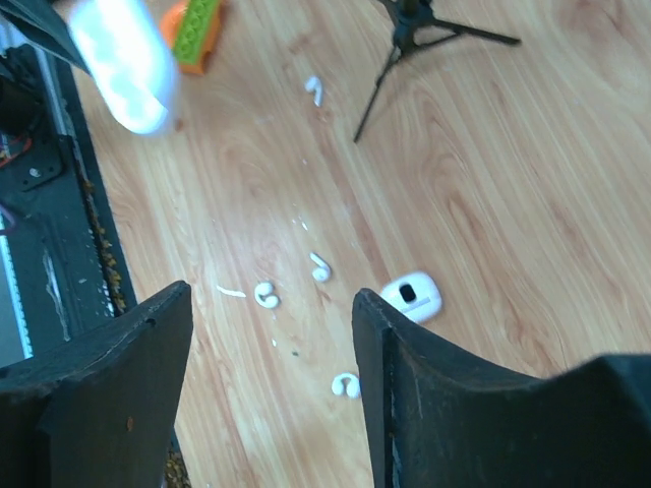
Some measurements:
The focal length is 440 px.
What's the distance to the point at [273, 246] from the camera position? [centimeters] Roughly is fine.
47 cm

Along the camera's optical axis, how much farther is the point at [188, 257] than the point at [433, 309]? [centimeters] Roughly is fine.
7 cm

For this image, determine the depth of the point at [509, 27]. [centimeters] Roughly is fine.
46 cm

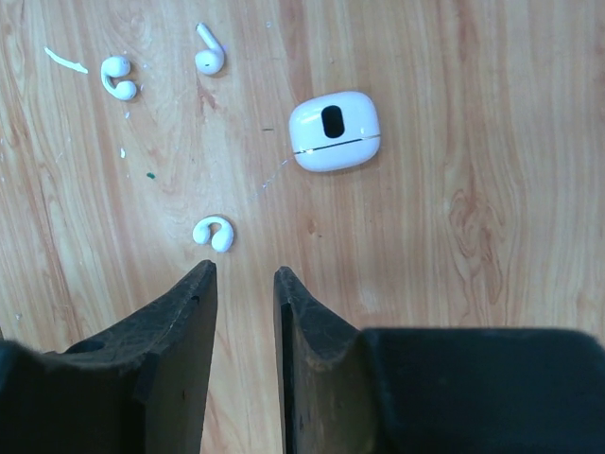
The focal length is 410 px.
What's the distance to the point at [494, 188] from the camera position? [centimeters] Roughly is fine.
27 cm

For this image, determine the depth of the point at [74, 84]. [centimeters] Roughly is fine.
26 cm

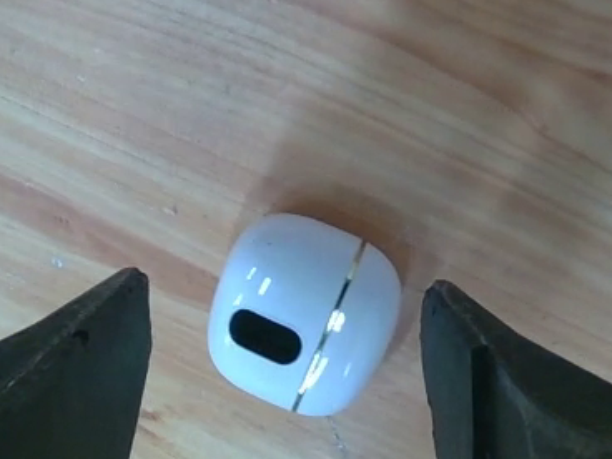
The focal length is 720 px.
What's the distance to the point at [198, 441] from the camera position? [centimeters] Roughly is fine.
24 cm

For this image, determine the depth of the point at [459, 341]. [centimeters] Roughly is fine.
10 cm

